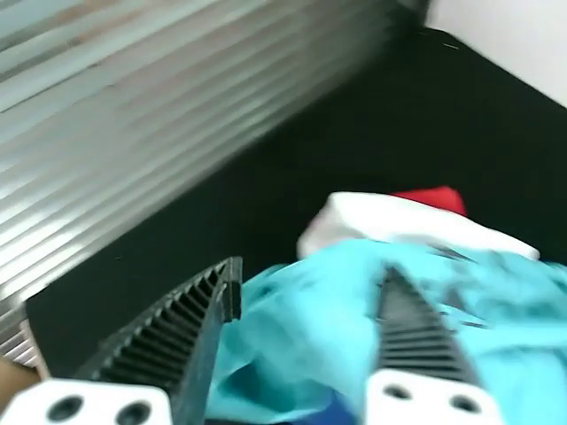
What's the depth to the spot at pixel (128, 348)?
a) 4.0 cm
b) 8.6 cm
b

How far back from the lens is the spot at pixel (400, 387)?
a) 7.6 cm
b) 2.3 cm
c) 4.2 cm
a

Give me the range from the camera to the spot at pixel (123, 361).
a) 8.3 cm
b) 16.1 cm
a

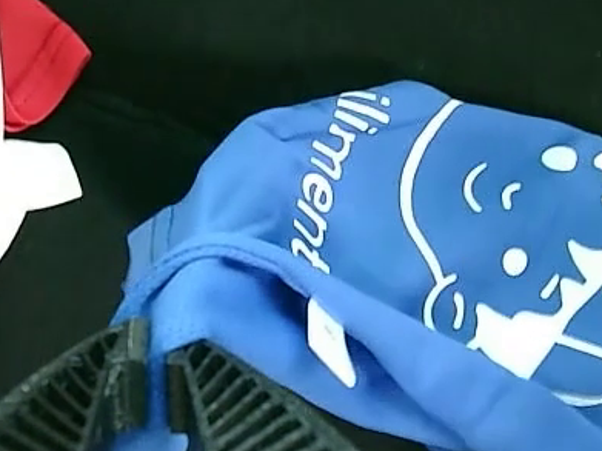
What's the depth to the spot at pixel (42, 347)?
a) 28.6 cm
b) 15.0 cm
a

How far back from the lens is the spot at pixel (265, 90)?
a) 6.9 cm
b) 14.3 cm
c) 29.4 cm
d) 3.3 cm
c

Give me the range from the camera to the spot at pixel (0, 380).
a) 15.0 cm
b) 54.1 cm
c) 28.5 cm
c

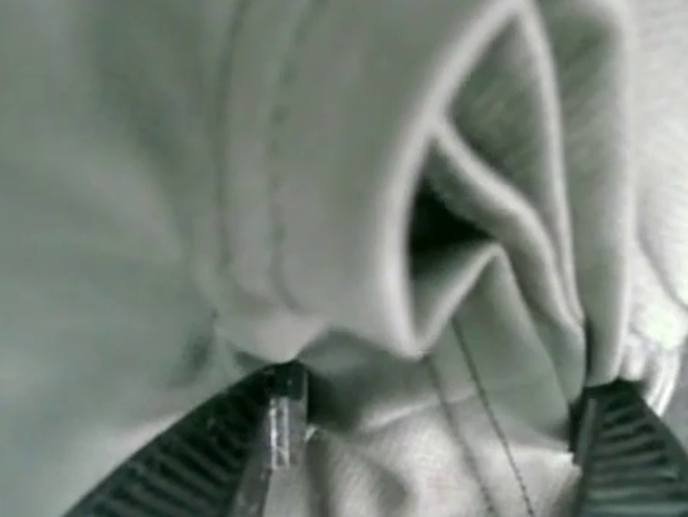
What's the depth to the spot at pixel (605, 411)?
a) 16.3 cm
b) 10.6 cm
b

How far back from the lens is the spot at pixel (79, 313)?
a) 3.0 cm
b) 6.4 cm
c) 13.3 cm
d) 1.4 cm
c

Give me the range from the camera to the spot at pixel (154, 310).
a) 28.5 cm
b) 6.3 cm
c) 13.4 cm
c

